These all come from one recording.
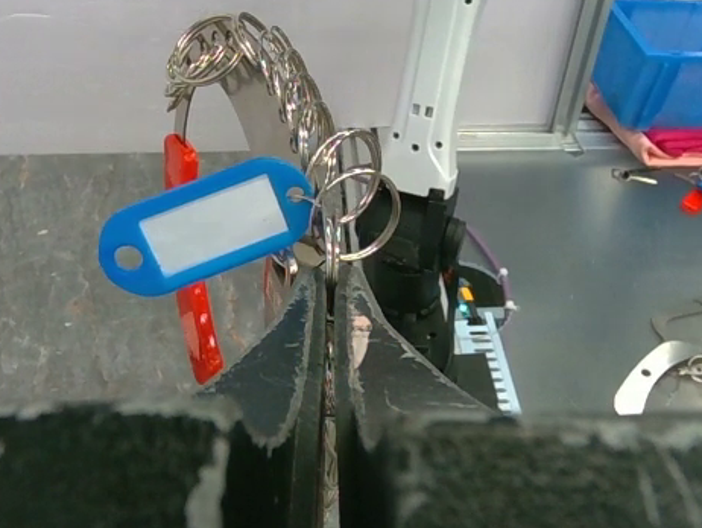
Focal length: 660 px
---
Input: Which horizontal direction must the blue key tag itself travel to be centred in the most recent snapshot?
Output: right
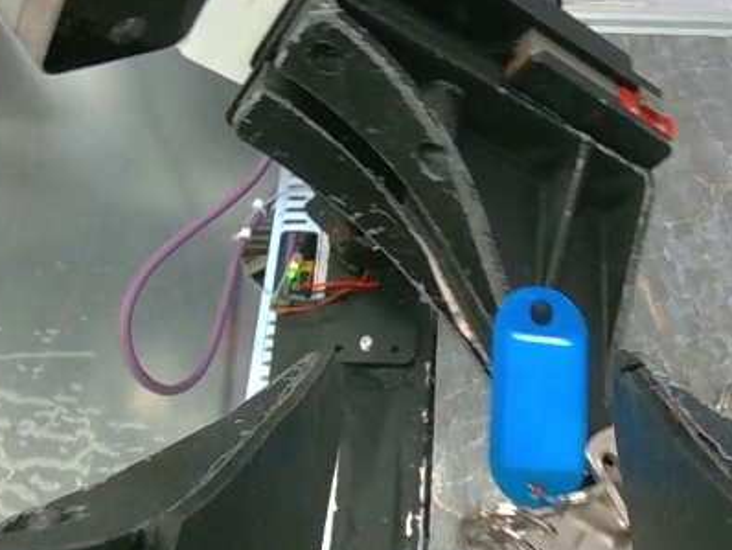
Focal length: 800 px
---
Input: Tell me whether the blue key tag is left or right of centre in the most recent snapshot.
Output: right
